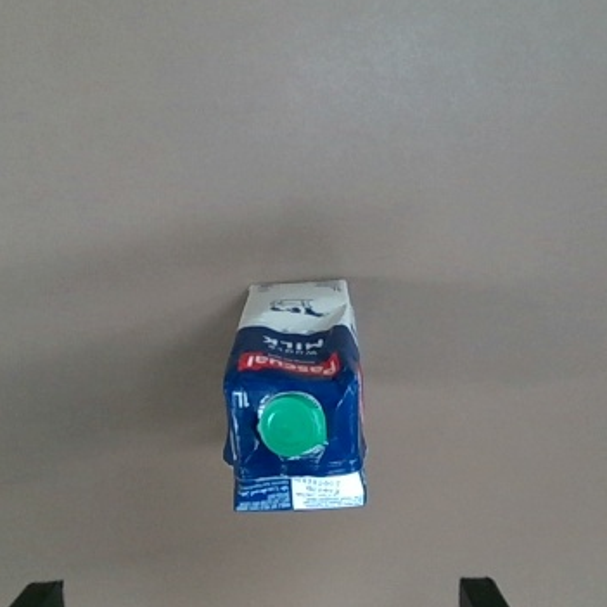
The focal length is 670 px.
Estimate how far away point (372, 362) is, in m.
0.53
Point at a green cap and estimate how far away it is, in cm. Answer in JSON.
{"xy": [293, 421], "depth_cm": 32.9}
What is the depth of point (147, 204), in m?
0.50
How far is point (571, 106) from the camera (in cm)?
47.9
